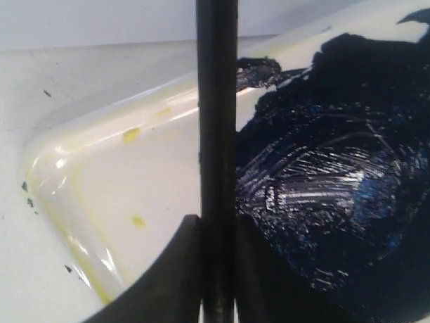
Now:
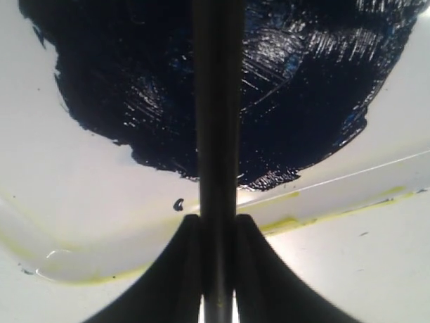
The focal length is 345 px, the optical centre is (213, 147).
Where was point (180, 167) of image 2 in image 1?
hidden
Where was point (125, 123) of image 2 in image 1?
hidden
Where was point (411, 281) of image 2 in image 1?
out of view
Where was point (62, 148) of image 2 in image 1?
hidden
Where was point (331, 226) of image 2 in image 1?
out of view
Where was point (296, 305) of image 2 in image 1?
on the gripper
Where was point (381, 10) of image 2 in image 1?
out of view
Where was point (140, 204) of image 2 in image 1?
out of view
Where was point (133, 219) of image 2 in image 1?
out of view
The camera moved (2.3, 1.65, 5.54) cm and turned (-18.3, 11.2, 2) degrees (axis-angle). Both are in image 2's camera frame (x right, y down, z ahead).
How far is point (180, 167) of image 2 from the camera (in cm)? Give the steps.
Match in image 1: hidden, so can't triangulate
Depth by eye ≈ 15.4 cm
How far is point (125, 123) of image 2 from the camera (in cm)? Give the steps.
Match in image 1: hidden, so can't triangulate
Depth by eye ≈ 13.6 cm
